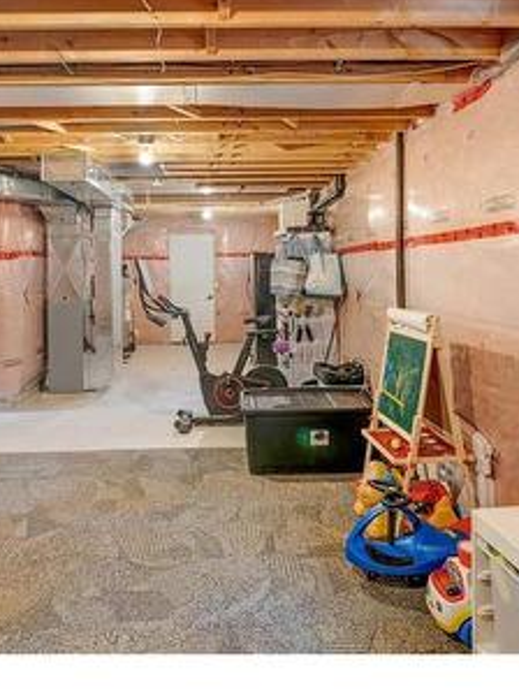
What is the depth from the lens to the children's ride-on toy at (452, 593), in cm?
188.2
